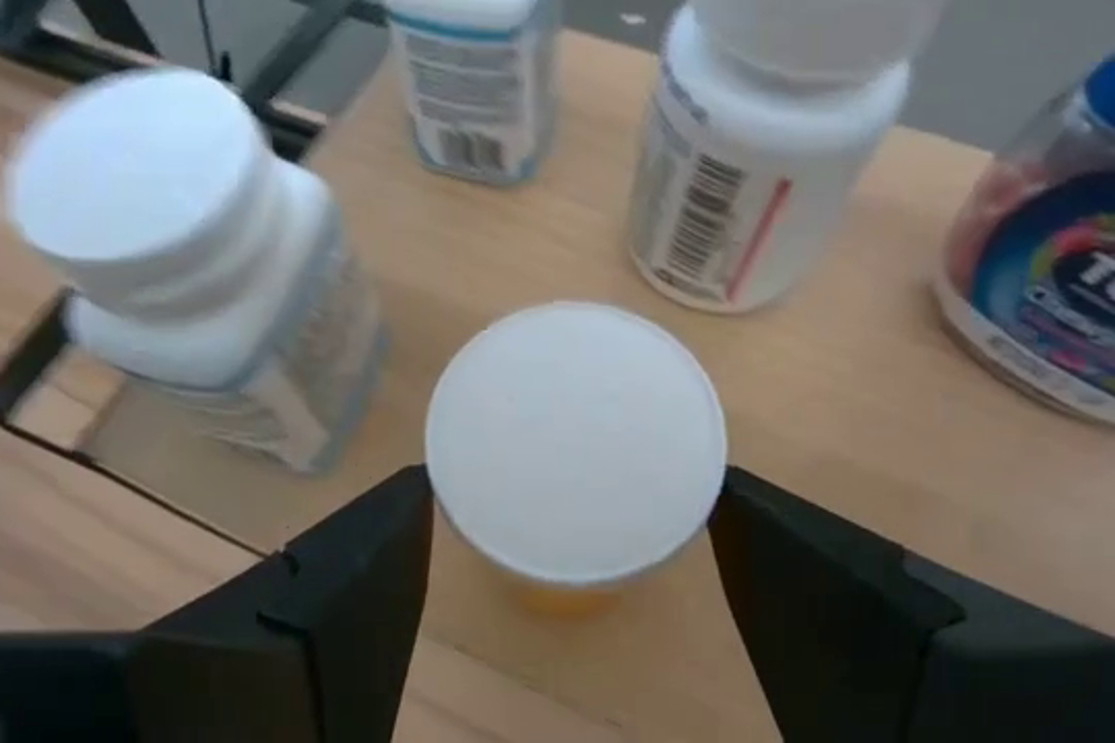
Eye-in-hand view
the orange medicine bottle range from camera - 97 mm
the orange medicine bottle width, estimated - 44 mm
